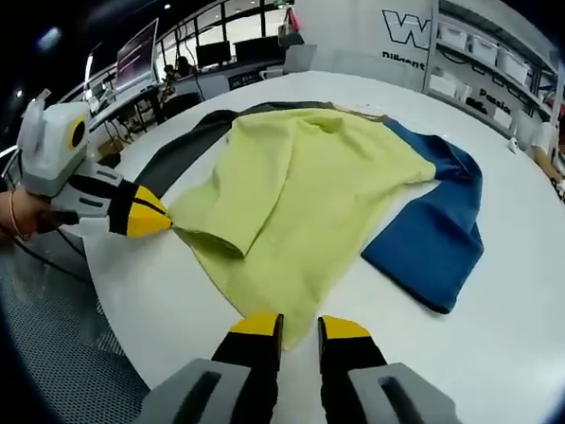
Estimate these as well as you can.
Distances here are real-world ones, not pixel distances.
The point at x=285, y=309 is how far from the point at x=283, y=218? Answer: About 7.9 cm.
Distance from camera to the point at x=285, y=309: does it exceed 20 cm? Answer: Nope.
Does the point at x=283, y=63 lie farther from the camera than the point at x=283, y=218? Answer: Yep.
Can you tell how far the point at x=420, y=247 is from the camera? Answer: About 13.9 cm.
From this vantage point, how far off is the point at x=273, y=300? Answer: About 12.5 cm.
